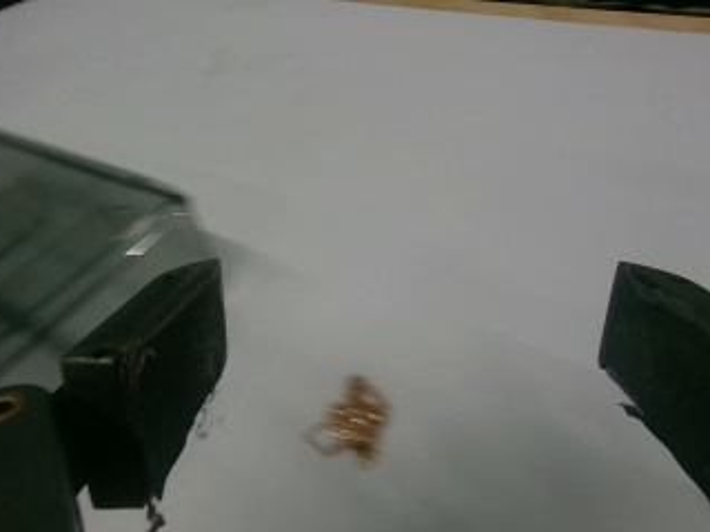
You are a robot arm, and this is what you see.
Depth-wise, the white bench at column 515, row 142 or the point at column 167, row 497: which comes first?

The point at column 167, row 497.

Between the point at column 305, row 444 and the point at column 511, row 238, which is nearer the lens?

The point at column 305, row 444.

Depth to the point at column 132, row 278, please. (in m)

0.165 m.

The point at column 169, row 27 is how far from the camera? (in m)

0.449 m.

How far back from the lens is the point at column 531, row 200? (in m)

0.226 m.

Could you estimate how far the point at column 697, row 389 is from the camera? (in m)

0.070 m.

